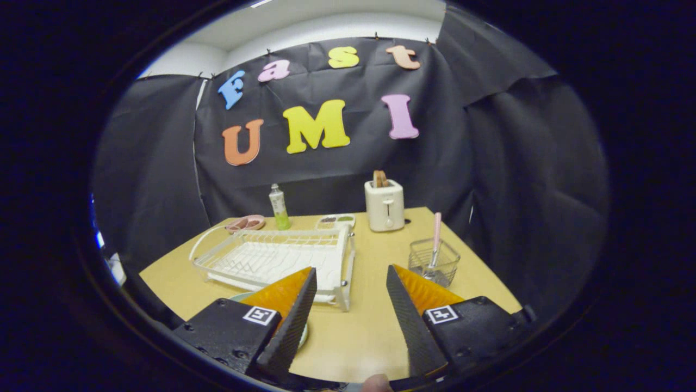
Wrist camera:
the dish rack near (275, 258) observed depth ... 0.460 metres
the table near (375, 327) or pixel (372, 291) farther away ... pixel (372, 291)
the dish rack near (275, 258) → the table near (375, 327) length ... 0.372 metres
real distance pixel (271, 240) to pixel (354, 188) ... 0.530 metres
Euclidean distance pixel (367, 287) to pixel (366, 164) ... 0.724 metres
